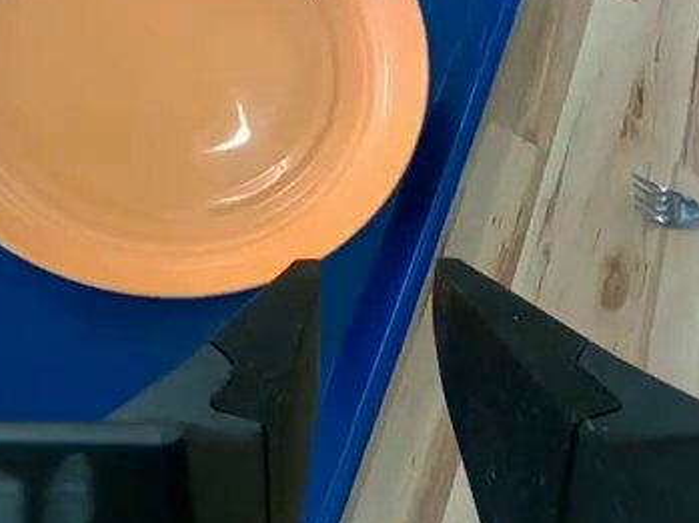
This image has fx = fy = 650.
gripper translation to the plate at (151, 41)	10 cm to the left; 1 cm up; 23 cm forward.
